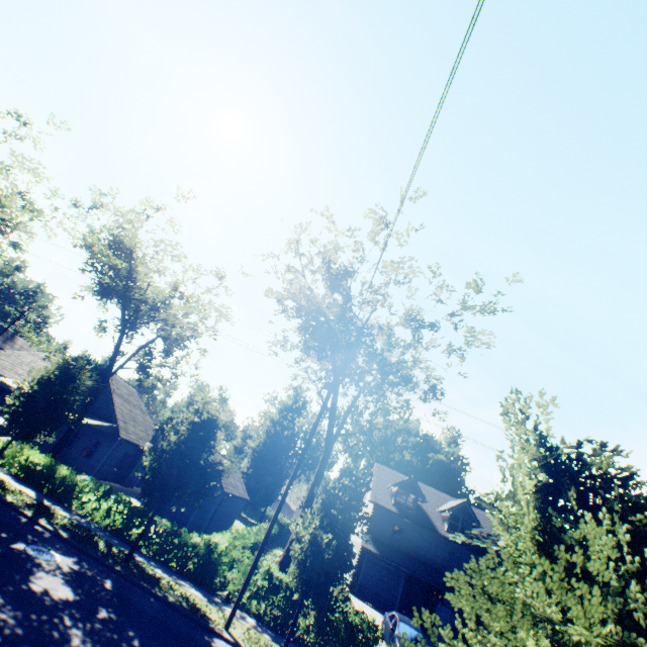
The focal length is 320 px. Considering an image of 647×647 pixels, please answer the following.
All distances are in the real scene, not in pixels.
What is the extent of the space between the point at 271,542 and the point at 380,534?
1908 centimetres

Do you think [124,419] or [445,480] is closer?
[124,419]

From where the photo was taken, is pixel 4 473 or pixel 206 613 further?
pixel 4 473

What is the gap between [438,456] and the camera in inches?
2514

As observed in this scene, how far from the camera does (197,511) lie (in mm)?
24641

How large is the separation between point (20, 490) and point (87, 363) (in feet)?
20.2

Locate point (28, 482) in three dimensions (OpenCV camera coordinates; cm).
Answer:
(-1516, 819, 1664)

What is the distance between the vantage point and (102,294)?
18438 millimetres

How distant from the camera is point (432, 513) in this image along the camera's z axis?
30.7 metres

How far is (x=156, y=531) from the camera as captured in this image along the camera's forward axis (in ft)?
51.2

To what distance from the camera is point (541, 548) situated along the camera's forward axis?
4418 millimetres

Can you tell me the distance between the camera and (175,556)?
15086mm

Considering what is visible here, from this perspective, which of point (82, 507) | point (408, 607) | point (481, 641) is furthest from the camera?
point (408, 607)

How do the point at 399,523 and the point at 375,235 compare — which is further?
the point at 399,523

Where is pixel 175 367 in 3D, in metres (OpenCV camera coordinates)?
(-12.28, 3.64, 26.81)

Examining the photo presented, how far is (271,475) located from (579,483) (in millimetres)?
59666

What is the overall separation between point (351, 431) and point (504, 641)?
21.0m

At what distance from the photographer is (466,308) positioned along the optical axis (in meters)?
19.0

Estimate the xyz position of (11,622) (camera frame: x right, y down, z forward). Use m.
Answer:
(-6.86, 6.57, 7.12)

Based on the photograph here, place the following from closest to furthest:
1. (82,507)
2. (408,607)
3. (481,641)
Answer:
1. (481,641)
2. (82,507)
3. (408,607)

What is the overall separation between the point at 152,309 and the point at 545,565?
22.1 meters

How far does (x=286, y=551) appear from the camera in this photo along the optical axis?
61.7 ft

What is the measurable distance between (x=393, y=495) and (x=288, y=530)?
141 ft
